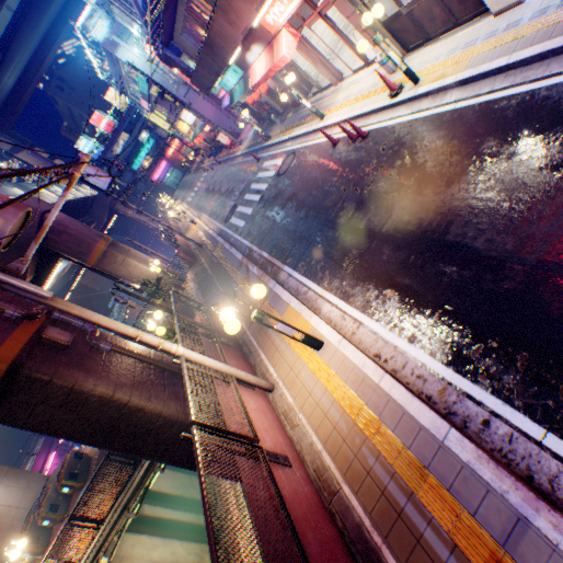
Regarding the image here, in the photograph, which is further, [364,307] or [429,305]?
[364,307]

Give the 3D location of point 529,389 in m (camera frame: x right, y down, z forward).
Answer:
(2.87, 1.24, 3.97)

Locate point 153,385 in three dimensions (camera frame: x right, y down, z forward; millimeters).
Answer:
(-3147, 2550, 9010)

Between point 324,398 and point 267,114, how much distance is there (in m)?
20.0

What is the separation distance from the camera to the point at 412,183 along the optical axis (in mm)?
7593

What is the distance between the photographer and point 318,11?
453 inches

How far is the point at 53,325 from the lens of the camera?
28.4 feet

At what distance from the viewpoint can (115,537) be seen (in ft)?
45.7

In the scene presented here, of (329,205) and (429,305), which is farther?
(329,205)

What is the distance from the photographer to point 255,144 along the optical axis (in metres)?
24.5

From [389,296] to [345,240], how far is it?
2.65 m

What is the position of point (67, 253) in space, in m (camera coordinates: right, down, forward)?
(-11.42, -1.55, 19.31)

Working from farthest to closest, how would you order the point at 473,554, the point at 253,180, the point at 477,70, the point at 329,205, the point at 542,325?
the point at 253,180, the point at 329,205, the point at 477,70, the point at 542,325, the point at 473,554

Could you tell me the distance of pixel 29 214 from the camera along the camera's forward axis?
598cm

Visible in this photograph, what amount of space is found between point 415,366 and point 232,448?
117 inches

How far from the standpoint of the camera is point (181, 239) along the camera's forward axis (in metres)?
27.2

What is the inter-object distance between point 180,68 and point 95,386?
19.0m

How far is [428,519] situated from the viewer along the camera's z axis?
4090 mm

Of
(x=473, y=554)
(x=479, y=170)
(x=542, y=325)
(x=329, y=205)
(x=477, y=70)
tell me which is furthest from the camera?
(x=329, y=205)

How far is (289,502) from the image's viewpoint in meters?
4.96

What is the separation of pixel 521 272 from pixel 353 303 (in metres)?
3.34

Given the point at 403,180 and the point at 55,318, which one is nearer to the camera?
the point at 403,180

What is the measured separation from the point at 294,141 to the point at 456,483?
53.2 feet
